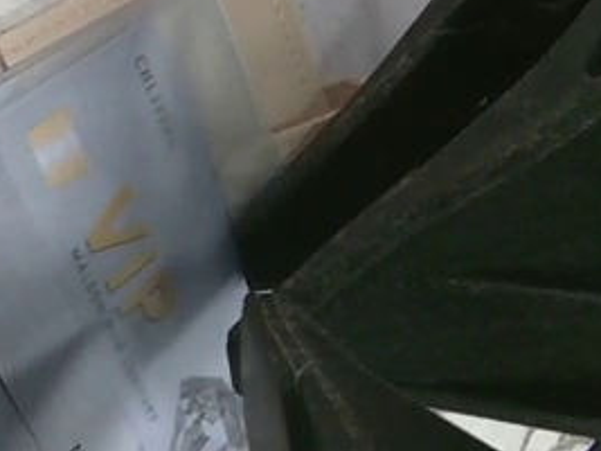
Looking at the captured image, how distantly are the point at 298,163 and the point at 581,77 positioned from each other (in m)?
0.06

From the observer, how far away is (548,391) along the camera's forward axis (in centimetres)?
15.8

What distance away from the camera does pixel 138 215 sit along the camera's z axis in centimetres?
17.1

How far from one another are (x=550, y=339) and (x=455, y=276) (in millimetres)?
19

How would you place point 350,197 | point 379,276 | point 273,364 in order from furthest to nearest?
point 350,197 → point 379,276 → point 273,364

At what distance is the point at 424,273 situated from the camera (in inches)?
6.02

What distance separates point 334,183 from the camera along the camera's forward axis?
178 millimetres

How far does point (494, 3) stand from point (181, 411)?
0.09 meters

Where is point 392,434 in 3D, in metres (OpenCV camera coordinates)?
(0.008, 0.019, 0.092)

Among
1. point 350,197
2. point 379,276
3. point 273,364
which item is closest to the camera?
point 273,364

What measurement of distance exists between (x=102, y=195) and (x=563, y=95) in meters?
0.08

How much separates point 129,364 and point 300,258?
0.123ft

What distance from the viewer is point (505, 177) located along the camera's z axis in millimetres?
142

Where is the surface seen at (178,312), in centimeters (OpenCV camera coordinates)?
(-2.3, 1.6, 17.9)

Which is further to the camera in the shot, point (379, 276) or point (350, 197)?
point (350, 197)

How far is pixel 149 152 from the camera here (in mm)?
171

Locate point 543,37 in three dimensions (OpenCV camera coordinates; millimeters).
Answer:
(38, -30, 163)

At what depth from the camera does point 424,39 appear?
6.46 inches

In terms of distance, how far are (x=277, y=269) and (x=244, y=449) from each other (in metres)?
0.04

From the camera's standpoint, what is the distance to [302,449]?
0.10 meters

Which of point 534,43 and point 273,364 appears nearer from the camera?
point 273,364

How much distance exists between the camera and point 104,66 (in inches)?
6.48
